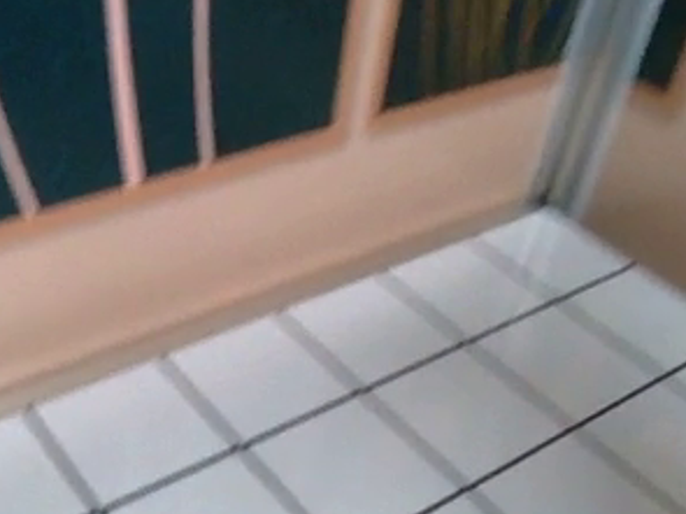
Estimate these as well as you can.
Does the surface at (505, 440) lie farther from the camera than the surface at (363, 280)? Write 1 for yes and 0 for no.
0
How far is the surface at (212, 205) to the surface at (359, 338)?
14 cm
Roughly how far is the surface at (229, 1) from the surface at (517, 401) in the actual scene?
32 cm
